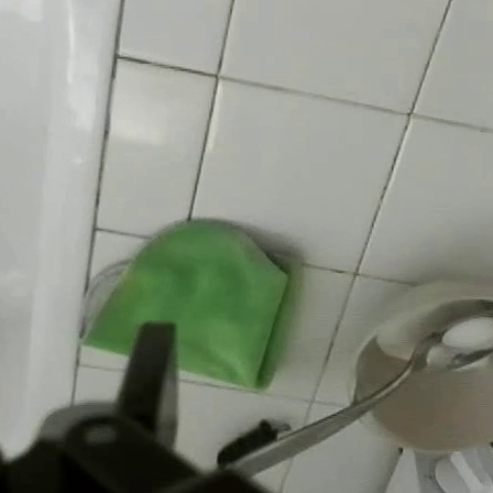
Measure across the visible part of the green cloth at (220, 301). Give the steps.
Actual size ~ 11.0 cm
Edge pixels: (122, 275), (291, 320)
Size in pixels = sqrt((291 - 122)**2 + (320 - 275)**2) = 175 px
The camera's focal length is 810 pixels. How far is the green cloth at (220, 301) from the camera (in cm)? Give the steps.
Depth = focal length * actual size / size in pixels = 810 * 11.0 / 175 = 50.9 cm
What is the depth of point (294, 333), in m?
0.539
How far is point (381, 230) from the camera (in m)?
0.497
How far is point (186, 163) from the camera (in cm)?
47.1
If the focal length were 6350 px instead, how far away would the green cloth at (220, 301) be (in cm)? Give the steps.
Depth = focal length * actual size / size in pixels = 6350 * 11.0 / 175 = 399.1 cm
